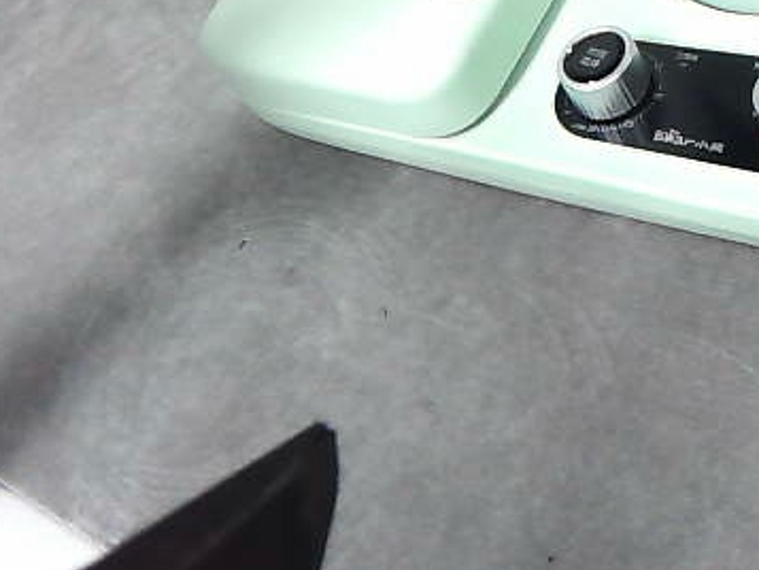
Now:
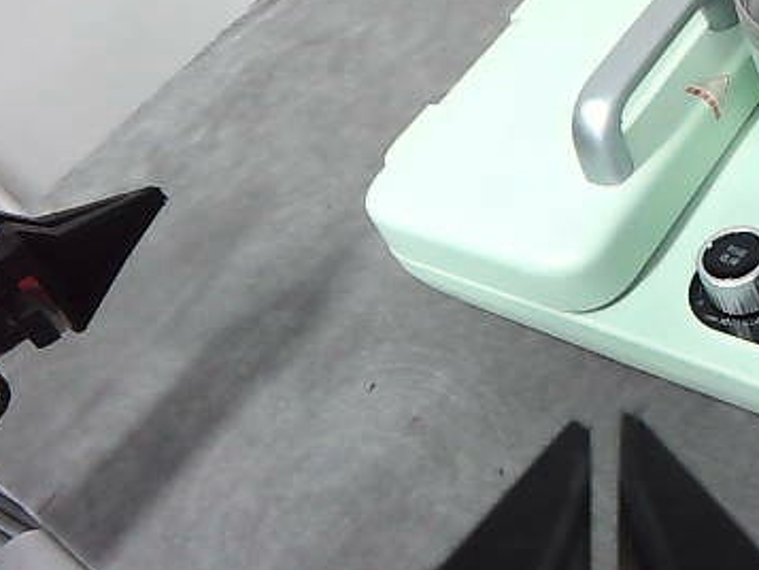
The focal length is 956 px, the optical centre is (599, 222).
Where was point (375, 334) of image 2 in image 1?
[239, 191]
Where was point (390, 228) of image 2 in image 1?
[232, 73]
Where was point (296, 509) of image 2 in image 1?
[177, 375]
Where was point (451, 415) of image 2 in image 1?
[328, 262]
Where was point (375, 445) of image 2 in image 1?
[252, 302]
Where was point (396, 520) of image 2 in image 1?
[282, 371]
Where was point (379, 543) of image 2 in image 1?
[267, 396]
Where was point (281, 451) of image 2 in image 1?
[154, 321]
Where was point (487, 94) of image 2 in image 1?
out of view
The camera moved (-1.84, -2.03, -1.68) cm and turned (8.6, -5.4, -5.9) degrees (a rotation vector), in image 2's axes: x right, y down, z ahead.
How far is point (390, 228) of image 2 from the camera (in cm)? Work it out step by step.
In image 1: (232, 73)
Lens distortion: small
With the camera's turn undone = (232, 73) rotated by (-8.6, 5.4, 5.9) degrees = (346, 189)
Parallax in x = 346 - 390 = -44 px
Pixels from centre = 346 - 599 = -253 px
Depth = (focal length · move right - pixels from centre · move ahead) / parallax = (956 · (-1.84) - (-253) · (-1.68)) / (-44) = (-1759.04 - 425.04) / (-44) = -2184.08 / (-44) = 49.6 cm
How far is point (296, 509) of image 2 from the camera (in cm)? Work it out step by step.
In image 1: (177, 375)
Lens distortion: small
With the camera's turn undone = (177, 375) rotated by (-8.6, 5.4, 5.9) degrees = (249, 478)
Parallax in x = 249 - 296 = -47 px
Pixels from centre = 249 - 599 = -350 px
Depth = (focal length · move right - pixels from centre · move ahead) / parallax = (956 · (-1.84) - (-350) · (-1.68)) / (-47) = (-1759.04 - 588) / (-47) = -2347.04 / (-47) = 49.9 cm
